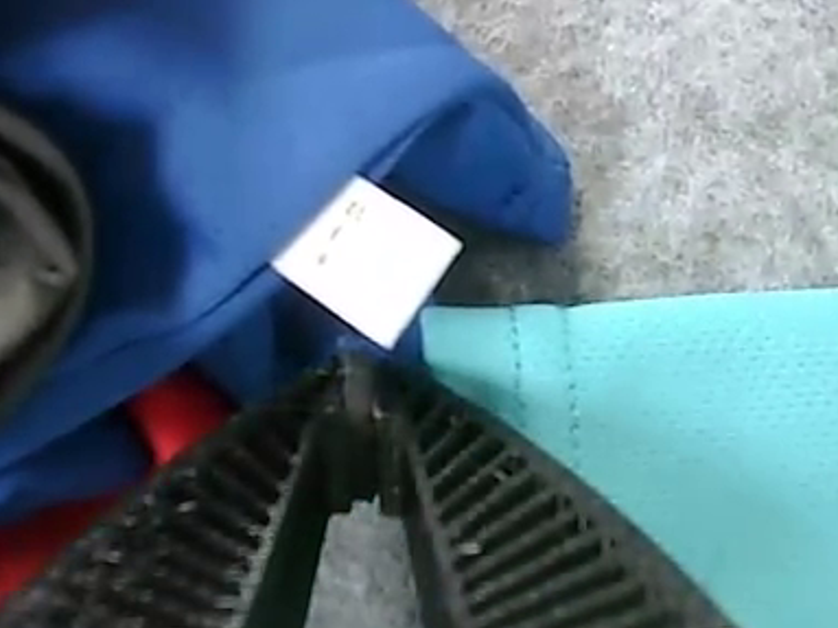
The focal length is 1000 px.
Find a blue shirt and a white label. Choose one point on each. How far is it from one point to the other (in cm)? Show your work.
Blue shirt: pixel (239, 92), depth ≈ 11.4 cm
White label: pixel (364, 259), depth ≈ 10.8 cm
Offset in the image plane ≈ 2.4 cm
Depth offset = 11.4 − 10.8 = 0.6 cm
Straight-line distance = √(offset in the image plane² + depth offset²) = √(2.4² + 0.6²) = 2.5 cm
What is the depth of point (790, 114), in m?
0.152
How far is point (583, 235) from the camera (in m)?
0.149
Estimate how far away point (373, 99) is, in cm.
11.4
